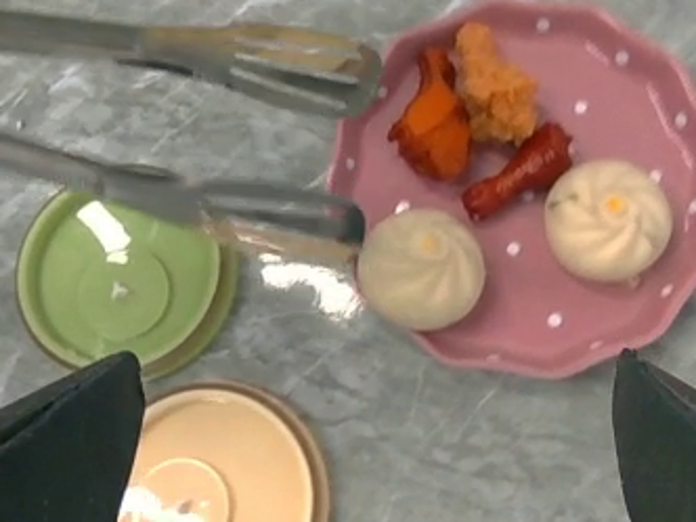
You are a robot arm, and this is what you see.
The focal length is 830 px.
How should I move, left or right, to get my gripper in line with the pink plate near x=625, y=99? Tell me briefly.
Relative to my fingers, the pink plate near x=625, y=99 is on my right.
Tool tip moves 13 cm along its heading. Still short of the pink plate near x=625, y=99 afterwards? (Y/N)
Y.
